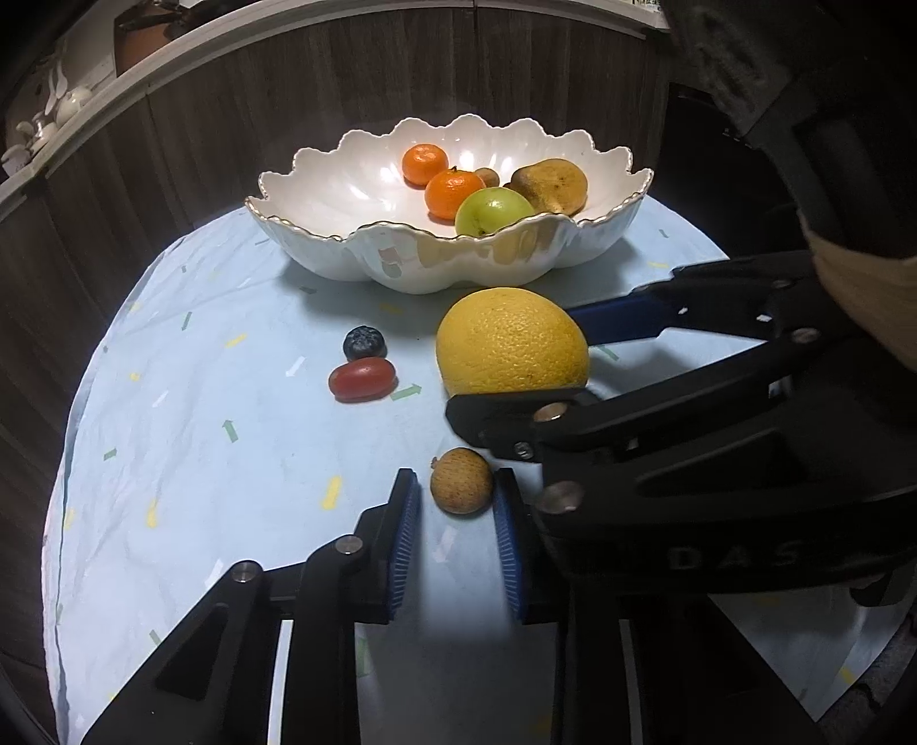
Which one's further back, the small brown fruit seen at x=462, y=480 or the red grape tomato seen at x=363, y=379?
red grape tomato
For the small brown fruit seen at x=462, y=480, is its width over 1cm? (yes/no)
yes
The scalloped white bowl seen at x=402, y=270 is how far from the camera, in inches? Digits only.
5.8
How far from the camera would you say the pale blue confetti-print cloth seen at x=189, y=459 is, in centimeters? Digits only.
13.5
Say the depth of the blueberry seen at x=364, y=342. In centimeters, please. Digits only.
16.5
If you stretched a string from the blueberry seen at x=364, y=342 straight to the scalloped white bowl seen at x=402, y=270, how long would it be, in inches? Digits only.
1.6
